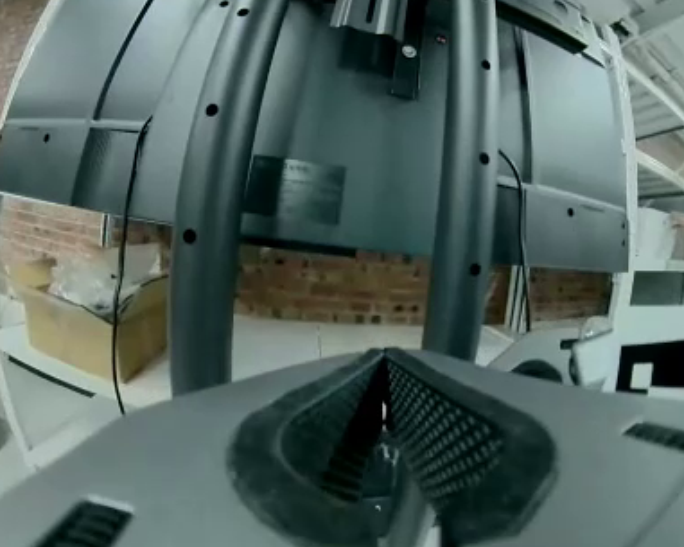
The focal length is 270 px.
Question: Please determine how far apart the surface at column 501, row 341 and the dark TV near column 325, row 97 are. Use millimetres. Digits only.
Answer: 1226

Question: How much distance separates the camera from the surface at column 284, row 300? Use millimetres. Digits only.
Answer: 1254

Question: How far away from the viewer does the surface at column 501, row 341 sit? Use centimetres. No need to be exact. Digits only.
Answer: 110

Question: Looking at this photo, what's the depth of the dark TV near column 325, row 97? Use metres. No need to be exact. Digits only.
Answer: 0.25

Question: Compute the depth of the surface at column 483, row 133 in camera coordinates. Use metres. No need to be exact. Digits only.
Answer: 0.18

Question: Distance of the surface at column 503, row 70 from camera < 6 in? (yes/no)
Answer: No.

